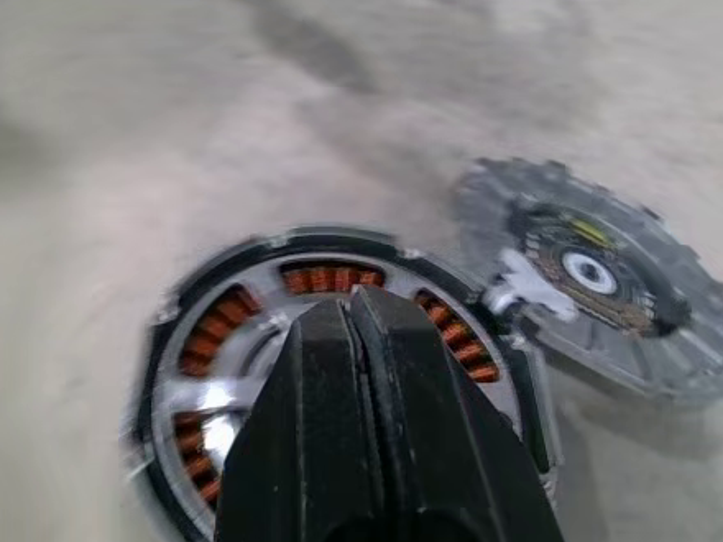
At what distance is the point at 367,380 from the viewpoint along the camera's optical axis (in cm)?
7.7

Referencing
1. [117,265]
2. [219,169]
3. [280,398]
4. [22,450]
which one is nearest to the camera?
[280,398]

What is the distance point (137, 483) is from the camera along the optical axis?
0.416 feet

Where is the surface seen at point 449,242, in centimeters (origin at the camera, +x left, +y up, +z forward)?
(-2.8, 0.9, 21.2)

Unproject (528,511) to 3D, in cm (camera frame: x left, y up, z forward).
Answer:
(-1.6, -2.3, 6.3)

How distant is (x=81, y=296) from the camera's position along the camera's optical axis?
18.1 centimetres

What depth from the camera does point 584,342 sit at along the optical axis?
169 mm

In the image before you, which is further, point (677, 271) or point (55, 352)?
point (677, 271)

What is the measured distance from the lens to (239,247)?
0.165 m

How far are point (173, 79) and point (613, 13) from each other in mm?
209

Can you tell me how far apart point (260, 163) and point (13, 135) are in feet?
0.291

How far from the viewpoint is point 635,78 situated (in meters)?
0.283

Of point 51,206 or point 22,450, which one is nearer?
point 22,450

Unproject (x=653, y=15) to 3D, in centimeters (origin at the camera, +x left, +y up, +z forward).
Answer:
(-13.7, 12.1, 31.7)

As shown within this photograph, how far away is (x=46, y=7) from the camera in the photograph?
0.267 m

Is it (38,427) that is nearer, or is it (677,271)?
(38,427)

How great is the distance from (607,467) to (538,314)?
1.73 inches

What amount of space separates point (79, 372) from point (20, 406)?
1.7 cm

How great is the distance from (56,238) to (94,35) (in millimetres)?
112

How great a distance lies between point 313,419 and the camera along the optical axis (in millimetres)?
66

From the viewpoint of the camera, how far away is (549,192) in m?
0.218

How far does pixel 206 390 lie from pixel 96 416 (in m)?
0.039

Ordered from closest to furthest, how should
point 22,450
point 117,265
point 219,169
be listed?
point 22,450, point 117,265, point 219,169
